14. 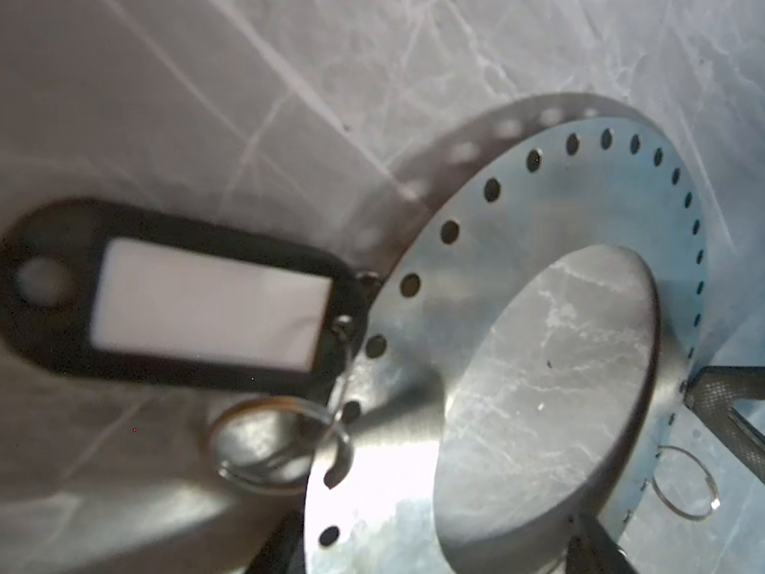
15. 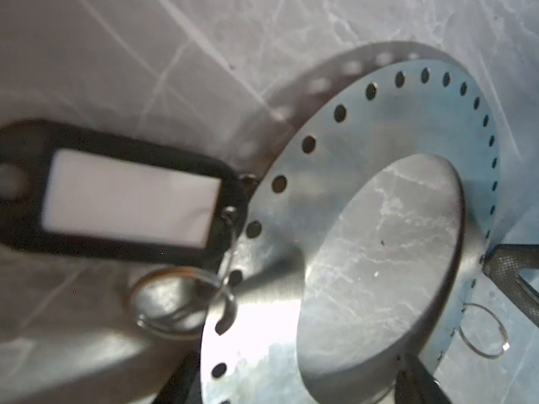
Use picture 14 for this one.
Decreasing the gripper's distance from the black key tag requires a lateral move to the left.
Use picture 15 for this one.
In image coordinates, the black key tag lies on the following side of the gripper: left.
